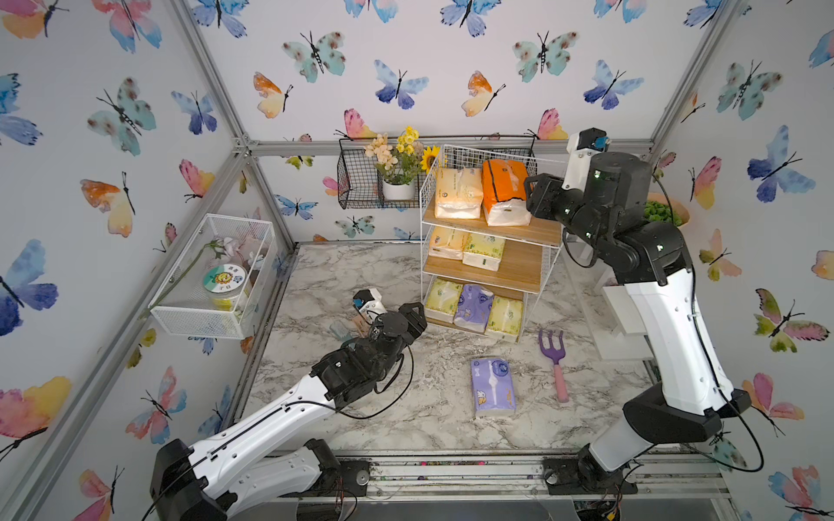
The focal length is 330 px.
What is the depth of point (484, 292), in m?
1.036
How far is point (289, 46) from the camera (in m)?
0.779
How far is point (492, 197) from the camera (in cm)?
66.4
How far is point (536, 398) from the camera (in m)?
0.873
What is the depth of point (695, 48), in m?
0.775
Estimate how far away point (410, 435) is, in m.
0.815
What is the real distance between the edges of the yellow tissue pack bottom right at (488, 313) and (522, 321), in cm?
10.1
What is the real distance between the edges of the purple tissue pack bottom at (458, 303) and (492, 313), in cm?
10.6
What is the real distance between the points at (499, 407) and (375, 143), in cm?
74.0
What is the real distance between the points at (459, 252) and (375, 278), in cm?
41.6
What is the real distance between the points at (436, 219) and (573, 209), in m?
0.292
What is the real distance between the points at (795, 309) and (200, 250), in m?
1.188
